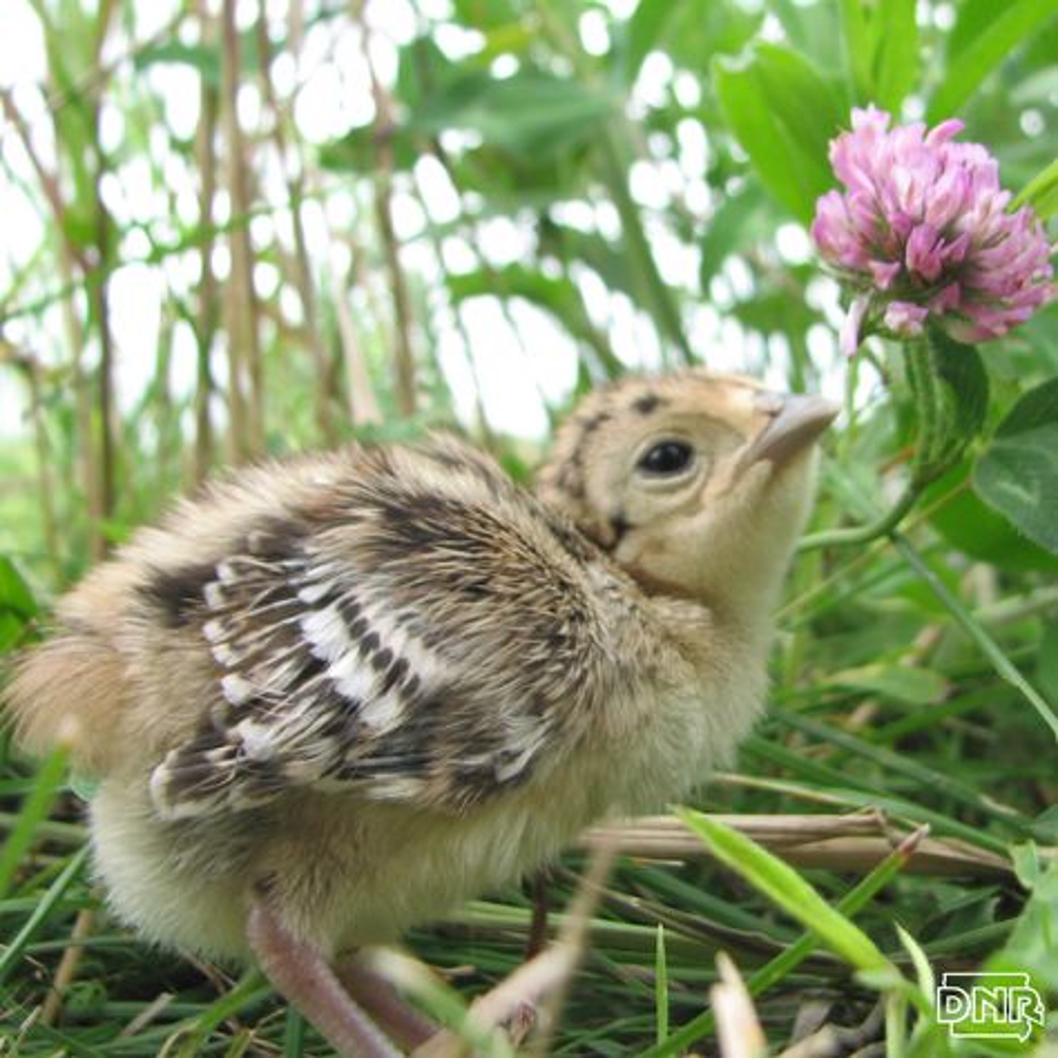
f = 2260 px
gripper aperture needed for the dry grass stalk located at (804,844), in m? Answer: Somewhere near 0.005 m.
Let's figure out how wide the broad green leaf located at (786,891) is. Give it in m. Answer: The broad green leaf located at (786,891): about 0.003 m.
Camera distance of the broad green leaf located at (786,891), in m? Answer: Somewhere near 0.210 m.
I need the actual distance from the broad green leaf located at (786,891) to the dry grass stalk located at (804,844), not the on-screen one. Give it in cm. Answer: Somewhere around 5.2 cm.
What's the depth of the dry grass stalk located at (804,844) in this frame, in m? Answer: It's about 0.261 m away.
